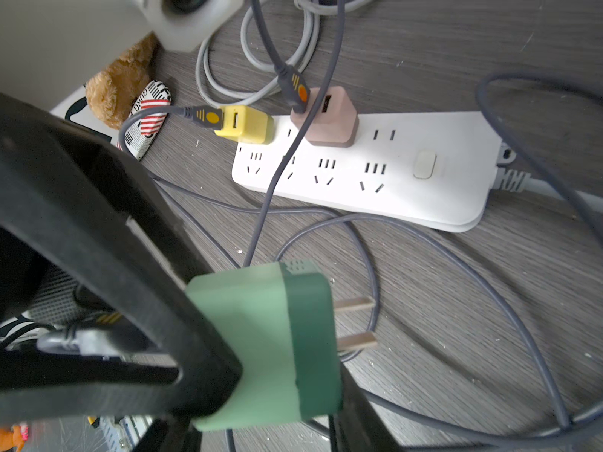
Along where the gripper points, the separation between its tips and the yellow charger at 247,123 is 17.8 cm.
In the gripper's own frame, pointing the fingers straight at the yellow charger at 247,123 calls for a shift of 2.0 cm to the left and 6.5 cm up.
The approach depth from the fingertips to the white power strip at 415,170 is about 11.8 cm.
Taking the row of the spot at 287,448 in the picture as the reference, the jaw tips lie above it.
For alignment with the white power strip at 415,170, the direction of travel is right.
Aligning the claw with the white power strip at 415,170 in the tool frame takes 10.4 cm to the right and 4.2 cm up.
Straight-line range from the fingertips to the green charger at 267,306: 4.1 cm.
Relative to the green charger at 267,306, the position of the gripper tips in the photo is lower.
